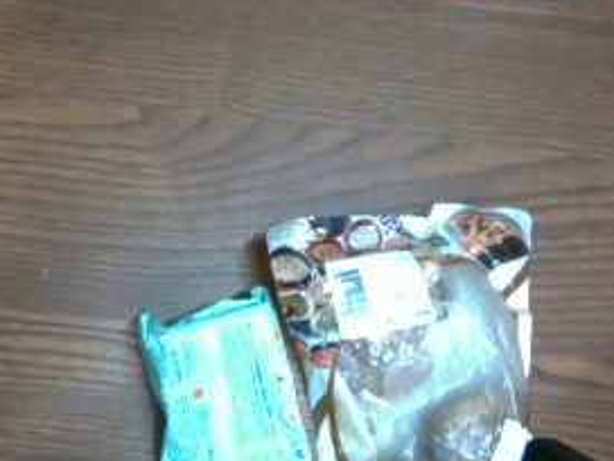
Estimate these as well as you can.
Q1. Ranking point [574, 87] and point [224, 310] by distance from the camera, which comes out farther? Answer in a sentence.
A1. Point [574, 87] lies farther out.

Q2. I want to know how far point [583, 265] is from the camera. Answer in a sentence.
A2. It's roughly 46.4 cm from the lens.

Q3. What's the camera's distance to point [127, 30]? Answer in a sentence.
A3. It's about 42.1 cm away.

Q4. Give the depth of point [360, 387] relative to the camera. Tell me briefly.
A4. 38.4 cm, roughly.

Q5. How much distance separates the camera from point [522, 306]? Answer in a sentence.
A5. I'd estimate 43.3 cm.

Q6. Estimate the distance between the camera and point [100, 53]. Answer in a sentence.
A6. Point [100, 53] sits about 41.3 cm away.

